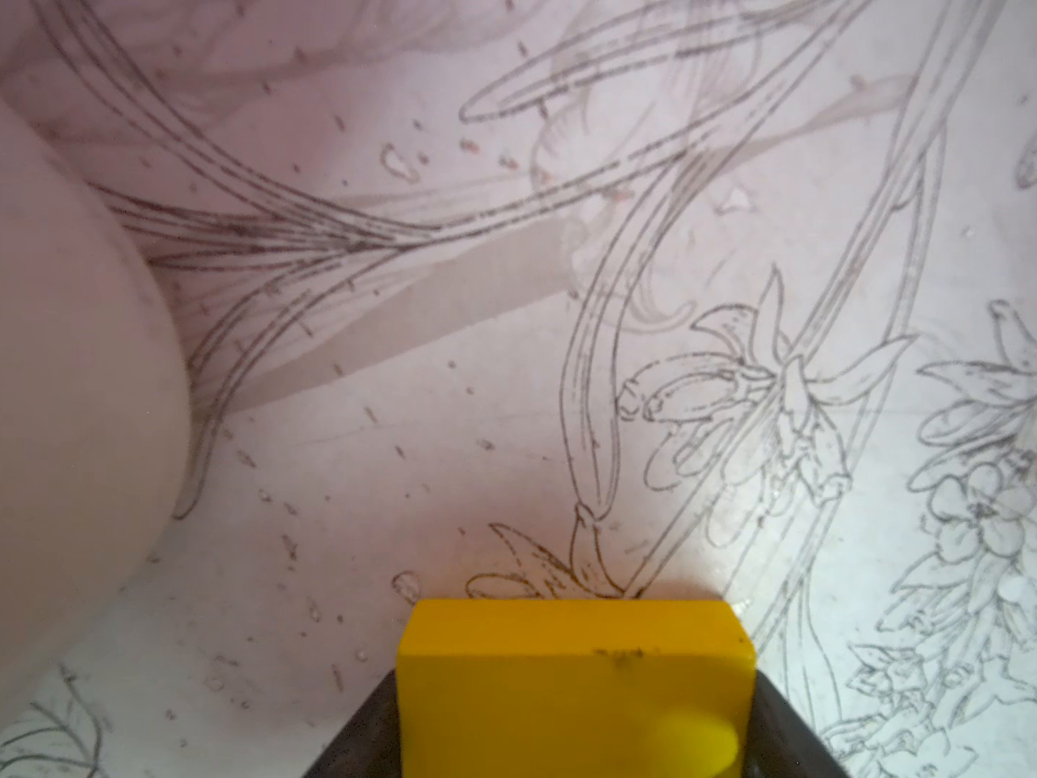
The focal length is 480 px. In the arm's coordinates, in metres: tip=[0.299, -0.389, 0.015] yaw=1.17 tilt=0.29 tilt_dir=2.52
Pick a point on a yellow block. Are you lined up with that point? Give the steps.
Yellow block: at (559, 699)
Spot straight below the gripper: (577, 697)
Offset right in the image ≈ -0.004 m
Offset up in the image ≈ 0.009 m
Image right, in the arm's axes = (cos(yaw), sin(yaw)) = (cos(1.17), sin(1.17)) = (0.390, 0.921)
Image up, in the arm's axes = (-sin(yaw), cos(yaw)) = (-0.921, 0.390)
Move = offset right × image right + offset up × image up = -0.004 × (0.390, 0.921) + 0.009 × (-0.921, 0.390) = (-0.010, 0.000) m
Goal = tip + move = (0.299, -0.389) + (-0.010, 0.000) = (0.289, -0.389) m
Length of the move = √((-0.010)² + 0.000²) = 0.010 m
Lined up (within 0.02 m)? 0.010 < 0.02, so yes
